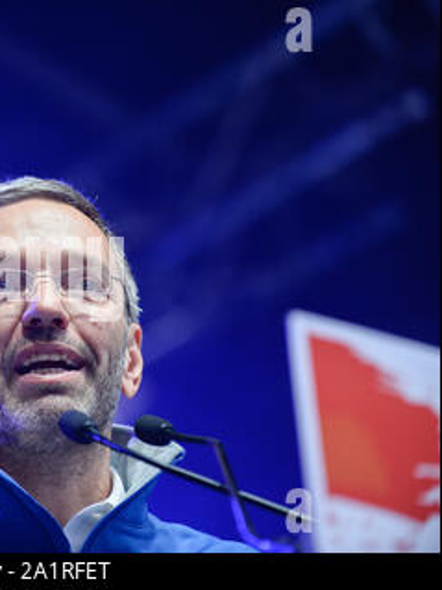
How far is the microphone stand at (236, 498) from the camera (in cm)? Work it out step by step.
Edge pixels: (88, 424), (293, 552)
Physical size ≈ 16.5 cm
Size in pixels = √((293 − 88)² + (552 − 424)²) = 242 px
Focal length ≈ 3800 px
Distance from the camera = focal length × physical size ÷ size in pixels = 3800 × 16.5 ÷ 242 = 259.1 cm
